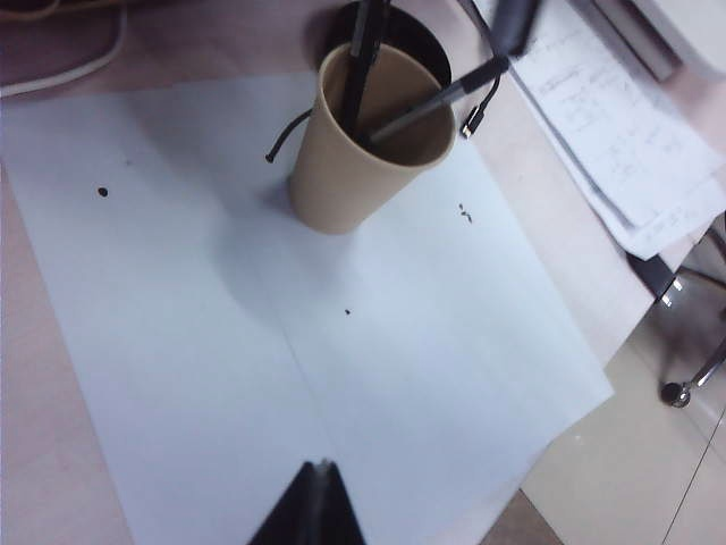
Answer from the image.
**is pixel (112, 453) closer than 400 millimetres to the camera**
Yes.

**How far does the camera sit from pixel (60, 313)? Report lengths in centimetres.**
24 centimetres.

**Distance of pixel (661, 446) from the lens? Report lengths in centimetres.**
143 centimetres.

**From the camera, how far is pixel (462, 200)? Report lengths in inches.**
15 inches.

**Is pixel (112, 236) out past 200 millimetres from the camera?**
Yes.

